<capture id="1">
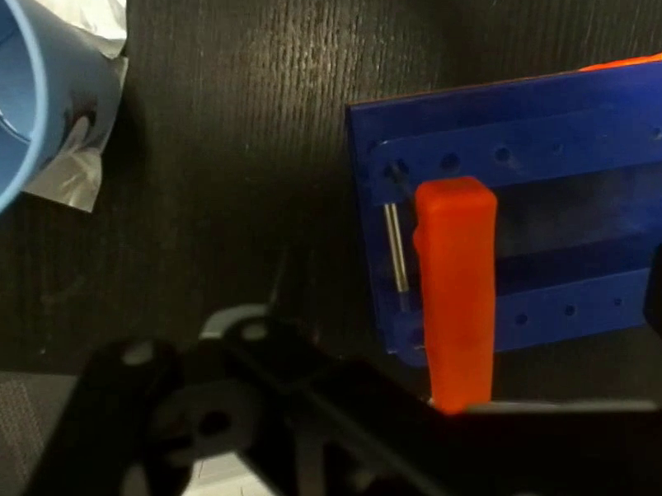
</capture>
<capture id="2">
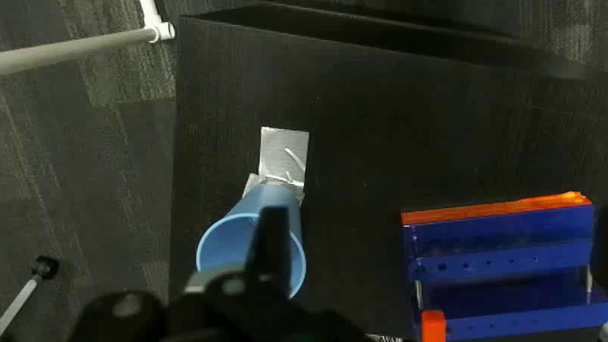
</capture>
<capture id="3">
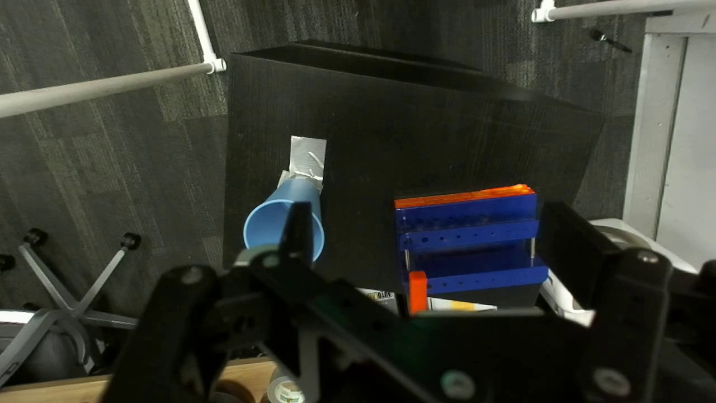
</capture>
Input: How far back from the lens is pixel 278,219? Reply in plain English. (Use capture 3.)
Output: Pixel 278,219 sits 521 mm from the camera.
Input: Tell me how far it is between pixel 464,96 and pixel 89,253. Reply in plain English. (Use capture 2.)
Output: The direct distance between pixel 464,96 and pixel 89,253 works out to 1483 mm.
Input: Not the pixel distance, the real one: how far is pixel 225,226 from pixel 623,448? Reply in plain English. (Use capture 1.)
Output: Measured in 3D, the distance from pixel 225,226 to pixel 623,448 is 286 mm.
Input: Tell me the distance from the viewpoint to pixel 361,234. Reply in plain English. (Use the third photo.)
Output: Seen from the camera, pixel 361,234 lies at a depth of 628 mm.
